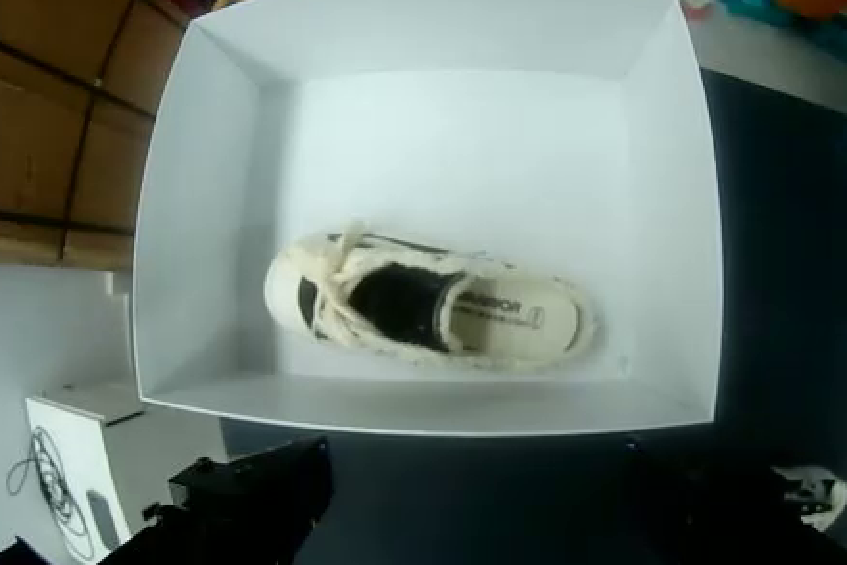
With x increasing rightward in the image, would sorting the list [the shoe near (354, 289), the insole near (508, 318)] by descending x leave it unchanged?
no

Would choosing the insole be an error if the request was for whichever of the insole and the shoe is further right in the image?
no

